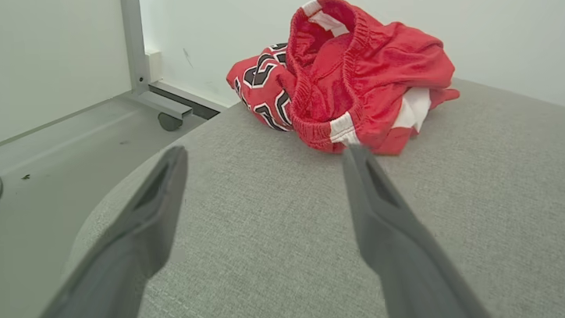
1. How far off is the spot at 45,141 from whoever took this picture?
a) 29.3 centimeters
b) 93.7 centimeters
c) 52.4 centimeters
b)
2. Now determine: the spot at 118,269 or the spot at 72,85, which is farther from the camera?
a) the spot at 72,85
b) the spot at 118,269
a)
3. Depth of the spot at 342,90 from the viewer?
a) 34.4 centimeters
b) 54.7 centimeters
a)
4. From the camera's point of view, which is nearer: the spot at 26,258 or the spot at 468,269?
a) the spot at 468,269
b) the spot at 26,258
a)
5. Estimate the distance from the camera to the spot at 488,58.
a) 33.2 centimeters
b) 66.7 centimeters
b)
